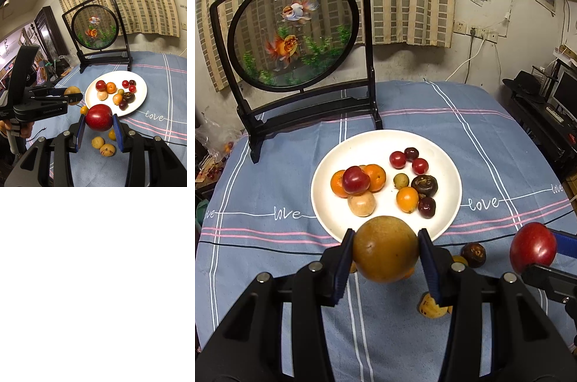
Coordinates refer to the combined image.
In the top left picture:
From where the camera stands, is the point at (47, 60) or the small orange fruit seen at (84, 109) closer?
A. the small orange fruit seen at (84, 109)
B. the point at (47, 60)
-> A. the small orange fruit seen at (84, 109)
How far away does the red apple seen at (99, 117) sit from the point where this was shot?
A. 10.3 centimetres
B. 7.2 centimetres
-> A. 10.3 centimetres
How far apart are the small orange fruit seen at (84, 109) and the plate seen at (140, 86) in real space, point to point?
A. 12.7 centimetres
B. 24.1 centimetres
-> B. 24.1 centimetres
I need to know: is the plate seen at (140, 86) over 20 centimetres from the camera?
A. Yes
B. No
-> A. Yes
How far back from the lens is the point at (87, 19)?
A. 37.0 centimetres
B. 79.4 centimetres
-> A. 37.0 centimetres
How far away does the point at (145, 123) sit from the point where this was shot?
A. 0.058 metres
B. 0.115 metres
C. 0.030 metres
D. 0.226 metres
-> D. 0.226 metres
